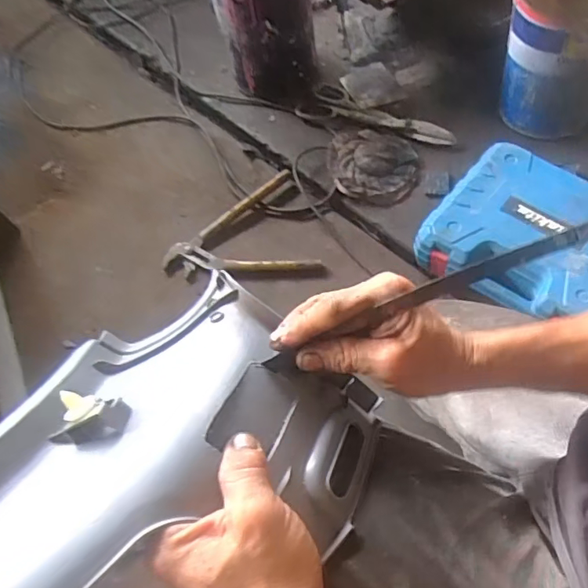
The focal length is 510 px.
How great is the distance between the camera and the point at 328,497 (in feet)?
0.99

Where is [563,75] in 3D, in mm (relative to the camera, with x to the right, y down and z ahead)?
(420, -335, 784)

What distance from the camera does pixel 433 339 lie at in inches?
12.19

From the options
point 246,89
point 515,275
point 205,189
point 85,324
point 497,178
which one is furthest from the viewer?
point 246,89

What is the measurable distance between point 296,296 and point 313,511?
1.647 feet

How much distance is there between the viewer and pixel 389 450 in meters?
0.35

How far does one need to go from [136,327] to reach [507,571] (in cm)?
65.3

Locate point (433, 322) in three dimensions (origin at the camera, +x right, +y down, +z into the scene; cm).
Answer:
(8.9, 1.8, 31.4)

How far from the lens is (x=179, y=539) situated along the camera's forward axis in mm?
254

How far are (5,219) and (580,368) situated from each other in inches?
34.48

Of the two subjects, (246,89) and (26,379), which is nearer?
(26,379)

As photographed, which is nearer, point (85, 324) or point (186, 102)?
point (85, 324)

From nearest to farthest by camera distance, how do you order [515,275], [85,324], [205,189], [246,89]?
[515,275], [85,324], [205,189], [246,89]

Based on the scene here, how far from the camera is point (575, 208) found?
0.70 metres

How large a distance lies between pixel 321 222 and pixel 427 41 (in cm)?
42.7

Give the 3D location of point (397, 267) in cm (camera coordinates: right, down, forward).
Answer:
(16.4, -3.8, 79.3)

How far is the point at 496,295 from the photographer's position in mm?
676

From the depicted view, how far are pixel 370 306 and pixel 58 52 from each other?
108.2cm

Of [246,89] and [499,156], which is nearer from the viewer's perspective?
[499,156]

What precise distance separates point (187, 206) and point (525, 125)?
57.9 cm

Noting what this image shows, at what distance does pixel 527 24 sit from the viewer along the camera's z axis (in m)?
0.74

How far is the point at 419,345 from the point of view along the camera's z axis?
305 millimetres

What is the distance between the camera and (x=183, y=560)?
0.25m
